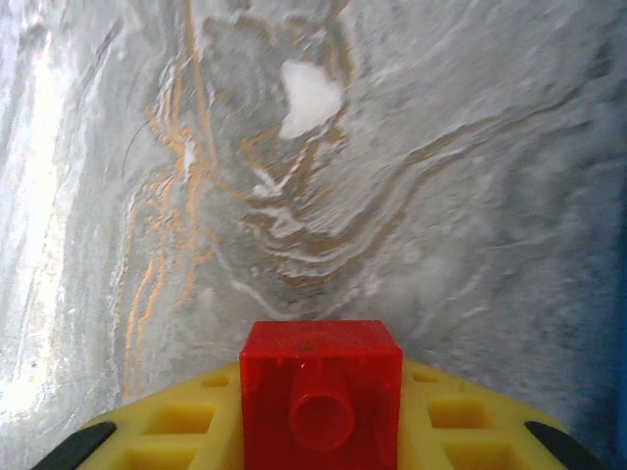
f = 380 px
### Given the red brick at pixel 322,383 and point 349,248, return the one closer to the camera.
the red brick at pixel 322,383

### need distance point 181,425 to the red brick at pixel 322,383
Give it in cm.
roughly 2.6 centimetres

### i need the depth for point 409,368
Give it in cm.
roughly 8.7 centimetres

